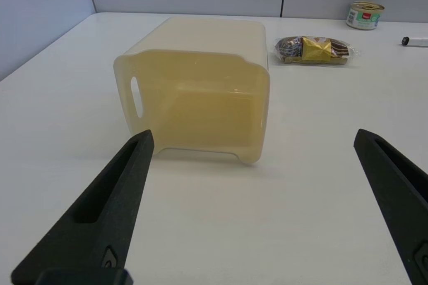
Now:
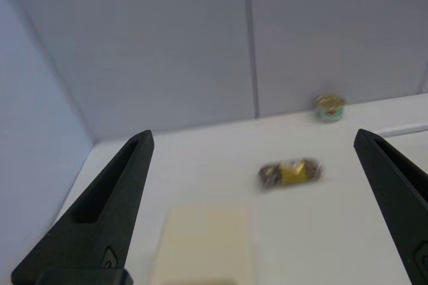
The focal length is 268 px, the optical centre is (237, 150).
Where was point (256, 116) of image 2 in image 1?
[281, 15]
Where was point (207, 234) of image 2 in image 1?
[214, 30]
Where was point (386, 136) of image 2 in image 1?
[426, 46]
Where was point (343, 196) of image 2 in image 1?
[371, 79]
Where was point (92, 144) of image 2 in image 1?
[93, 11]
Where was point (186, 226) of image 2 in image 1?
[189, 25]
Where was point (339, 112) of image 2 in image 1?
[375, 18]
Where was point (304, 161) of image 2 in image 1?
[329, 41]
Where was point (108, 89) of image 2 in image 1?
out of view
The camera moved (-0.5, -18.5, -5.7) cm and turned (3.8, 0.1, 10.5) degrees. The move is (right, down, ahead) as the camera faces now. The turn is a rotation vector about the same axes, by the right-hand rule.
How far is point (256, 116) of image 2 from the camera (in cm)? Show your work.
Match in image 1: (281, 15)
Lens distortion: small
Corrected for the turn = (281, 15) rotated by (-3.8, -0.1, -10.5) degrees = (256, 31)
Parallax in y = 31 - 116 = -85 px
Pixels from centre = 31 - 150 = -119 px
Depth = (focal length * move down - pixels from centre * move ahead) / parallax = (268 * (-18.5) - (-119) * (-5.7)) / (-85) = (-4958 - 678.3) / (-85) = -5636.3 / (-85) = 66.3 cm
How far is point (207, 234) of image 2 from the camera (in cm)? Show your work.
Match in image 1: (214, 30)
Lens distortion: small
Corrected for the turn = (214, 30) rotated by (-3.8, -0.1, -10.5) degrees = (195, 57)
Parallax in y = 57 - 234 = -177 px
Pixels from centre = 57 - 150 = -93 px
Depth = (focal length * move down - pixels from centre * move ahead) / parallax = (268 * (-18.5) - (-93) * (-5.7)) / (-177) = (-4958 - 530.1) / (-177) = -5488.1 / (-177) = 31.0 cm
